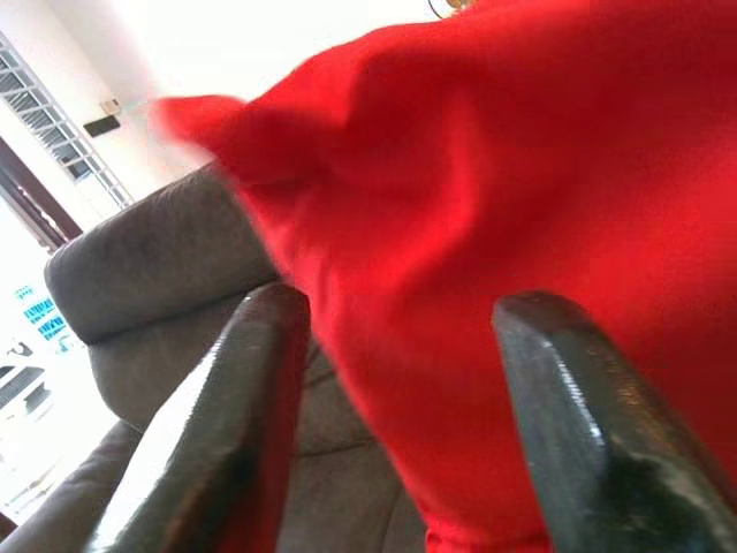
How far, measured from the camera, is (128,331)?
0.88 m

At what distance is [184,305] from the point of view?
2.718 feet

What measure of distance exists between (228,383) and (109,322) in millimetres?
945

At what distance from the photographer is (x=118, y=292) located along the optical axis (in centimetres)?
84.4

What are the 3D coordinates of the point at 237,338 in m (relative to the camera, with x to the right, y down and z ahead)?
(-0.020, 0.010, 0.070)

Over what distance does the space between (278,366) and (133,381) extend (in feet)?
3.07

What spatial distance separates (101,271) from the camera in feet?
2.77

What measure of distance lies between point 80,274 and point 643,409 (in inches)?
38.89

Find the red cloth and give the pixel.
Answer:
[518,184]

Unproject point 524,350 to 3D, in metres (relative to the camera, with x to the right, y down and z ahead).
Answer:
(0.027, 0.013, 0.082)

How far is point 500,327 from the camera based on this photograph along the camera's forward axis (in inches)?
3.72

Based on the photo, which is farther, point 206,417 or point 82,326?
point 82,326

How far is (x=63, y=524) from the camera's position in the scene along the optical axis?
2.668 feet

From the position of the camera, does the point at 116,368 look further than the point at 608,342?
Yes

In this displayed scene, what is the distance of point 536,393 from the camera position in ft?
0.25

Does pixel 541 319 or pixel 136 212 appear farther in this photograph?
pixel 136 212

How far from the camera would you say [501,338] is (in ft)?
0.31
